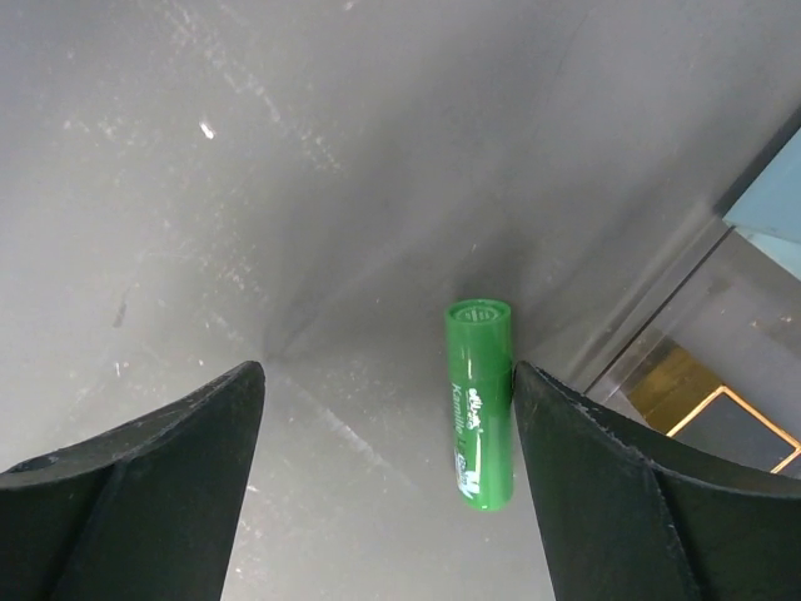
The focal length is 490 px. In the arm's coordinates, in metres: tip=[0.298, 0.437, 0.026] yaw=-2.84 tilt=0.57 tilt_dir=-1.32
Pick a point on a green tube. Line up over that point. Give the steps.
Green tube: at (477, 324)
Where the gripper would land: (387, 360)
Offset right in the picture ≈ 0.025 m
Offset up in the picture ≈ 0.019 m
Picture right, in the arm's axes = (cos(yaw), sin(yaw)) = (cos(-2.84), sin(-2.84)) = (-0.955, -0.297)
Picture up, in the arm's axes = (-sin(yaw), cos(yaw)) = (0.297, -0.955)
Move = offset right · picture right + offset up · picture up = 0.025 · (-0.955, -0.297) + 0.019 · (0.297, -0.955) = (-0.018, -0.026) m
Target = tip + move = (0.298, 0.437) + (-0.018, -0.026) = (0.280, 0.411) m
Length of the move = √((-0.018)² + (-0.026)²) = 0.032 m
Lined up to begin with (within 0.02 m)? 0.032 ≥ 0.02, so no
